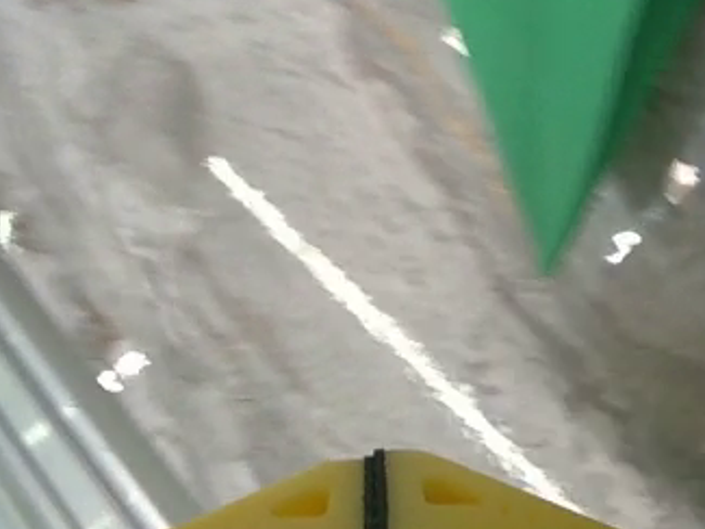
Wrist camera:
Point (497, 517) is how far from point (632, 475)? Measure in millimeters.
34 millimeters.
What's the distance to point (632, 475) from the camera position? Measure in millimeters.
104 millimeters.
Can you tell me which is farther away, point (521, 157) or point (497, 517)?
Point (521, 157).
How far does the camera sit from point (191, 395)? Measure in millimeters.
170 millimeters.
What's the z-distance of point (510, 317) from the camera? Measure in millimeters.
109 millimeters.
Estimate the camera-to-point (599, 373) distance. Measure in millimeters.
102 millimeters.
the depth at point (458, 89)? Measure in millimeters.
102 millimeters.
